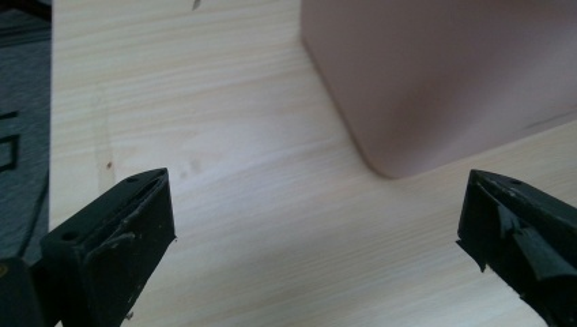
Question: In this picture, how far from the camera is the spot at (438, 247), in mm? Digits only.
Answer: 163

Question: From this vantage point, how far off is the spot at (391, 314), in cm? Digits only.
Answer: 14.9

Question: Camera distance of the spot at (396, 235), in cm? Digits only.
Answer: 16.5

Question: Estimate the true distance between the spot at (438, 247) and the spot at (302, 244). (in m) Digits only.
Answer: 0.076

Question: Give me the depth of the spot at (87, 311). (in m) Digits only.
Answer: 0.056

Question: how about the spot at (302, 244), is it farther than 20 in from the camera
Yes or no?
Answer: No.

